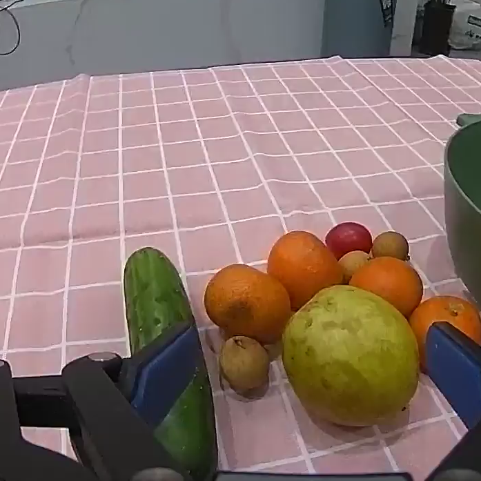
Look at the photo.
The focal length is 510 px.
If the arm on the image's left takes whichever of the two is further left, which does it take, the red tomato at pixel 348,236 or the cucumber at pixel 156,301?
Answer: the cucumber
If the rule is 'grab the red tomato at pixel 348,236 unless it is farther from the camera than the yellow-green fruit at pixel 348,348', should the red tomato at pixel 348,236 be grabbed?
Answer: no
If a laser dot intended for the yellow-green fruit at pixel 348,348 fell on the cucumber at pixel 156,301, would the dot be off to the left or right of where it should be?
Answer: left
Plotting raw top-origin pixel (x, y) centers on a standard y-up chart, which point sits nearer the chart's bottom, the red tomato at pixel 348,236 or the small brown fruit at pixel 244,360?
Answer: the red tomato
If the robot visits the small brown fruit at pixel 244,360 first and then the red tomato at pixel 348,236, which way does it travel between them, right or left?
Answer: right
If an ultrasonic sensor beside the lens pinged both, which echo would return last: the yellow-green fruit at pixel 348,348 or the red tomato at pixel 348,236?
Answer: the red tomato
